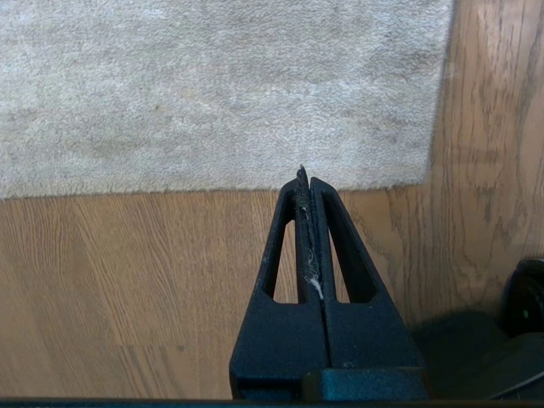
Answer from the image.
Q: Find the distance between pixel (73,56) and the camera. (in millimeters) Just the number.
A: 436
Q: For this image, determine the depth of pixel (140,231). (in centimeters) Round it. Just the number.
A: 53
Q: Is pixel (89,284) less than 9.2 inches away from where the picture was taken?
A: No
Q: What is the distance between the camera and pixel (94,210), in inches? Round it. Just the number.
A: 21
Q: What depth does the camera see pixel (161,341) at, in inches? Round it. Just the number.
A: 24
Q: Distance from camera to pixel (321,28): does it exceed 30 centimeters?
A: Yes
